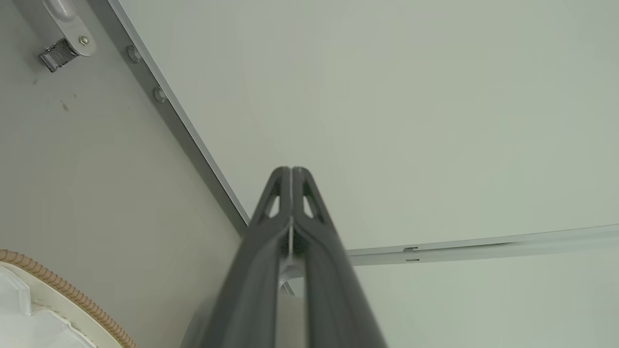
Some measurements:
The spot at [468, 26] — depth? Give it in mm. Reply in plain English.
The distance between the lens and the spot at [468, 26] is 499 mm.
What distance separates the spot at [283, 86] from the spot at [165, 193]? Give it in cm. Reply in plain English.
The vector from the spot at [283, 86] to the spot at [165, 193] has a length of 35.6 cm.
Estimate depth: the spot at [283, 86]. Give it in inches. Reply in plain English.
The estimated depth of the spot at [283, 86] from the camera is 23.7 in.
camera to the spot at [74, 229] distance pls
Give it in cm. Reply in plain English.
The distance between the lens and the spot at [74, 229] is 47.6 cm.
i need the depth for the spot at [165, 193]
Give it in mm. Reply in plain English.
From where the picture was taken, the spot at [165, 193] is about 689 mm away.
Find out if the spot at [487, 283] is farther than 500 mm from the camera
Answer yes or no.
Yes
